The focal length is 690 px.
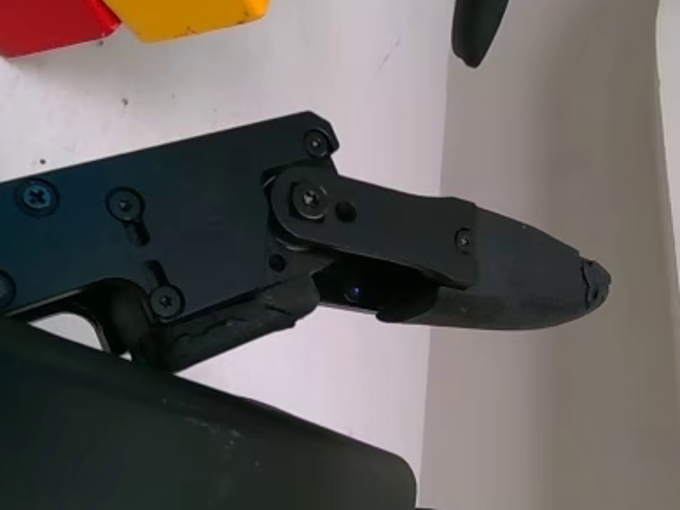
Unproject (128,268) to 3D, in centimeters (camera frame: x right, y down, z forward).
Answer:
(-2.4, 0.2, 7.8)

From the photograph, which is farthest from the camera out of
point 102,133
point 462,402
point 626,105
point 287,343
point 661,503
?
point 626,105

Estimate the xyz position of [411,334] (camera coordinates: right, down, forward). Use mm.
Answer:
(66, 73, 628)

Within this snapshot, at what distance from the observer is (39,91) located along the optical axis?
24.8 cm

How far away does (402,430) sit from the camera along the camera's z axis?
58.3cm

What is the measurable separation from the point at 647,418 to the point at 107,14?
1.695ft

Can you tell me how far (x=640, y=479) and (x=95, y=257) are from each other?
1.846 feet

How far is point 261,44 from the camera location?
402 millimetres

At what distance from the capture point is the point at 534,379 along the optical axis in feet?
1.99

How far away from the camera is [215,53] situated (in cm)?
35.6

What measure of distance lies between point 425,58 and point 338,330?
37.9 centimetres

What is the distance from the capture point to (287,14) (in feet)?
1.42

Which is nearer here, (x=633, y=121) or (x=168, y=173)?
(x=168, y=173)

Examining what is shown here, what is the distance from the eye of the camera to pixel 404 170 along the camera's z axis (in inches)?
25.62

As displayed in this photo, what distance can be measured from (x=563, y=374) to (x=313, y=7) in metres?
0.37

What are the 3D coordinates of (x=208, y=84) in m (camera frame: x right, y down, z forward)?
(-0.065, -0.085, 0.351)

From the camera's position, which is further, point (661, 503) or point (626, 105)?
point (626, 105)

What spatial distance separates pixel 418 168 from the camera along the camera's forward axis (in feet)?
2.29

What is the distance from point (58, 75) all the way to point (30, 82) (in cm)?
1.5

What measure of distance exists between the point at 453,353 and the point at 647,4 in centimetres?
45.9

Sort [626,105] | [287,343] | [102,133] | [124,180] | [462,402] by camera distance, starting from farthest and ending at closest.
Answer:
[626,105], [462,402], [287,343], [102,133], [124,180]

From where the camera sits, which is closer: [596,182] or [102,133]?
[102,133]

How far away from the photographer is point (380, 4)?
1.988ft
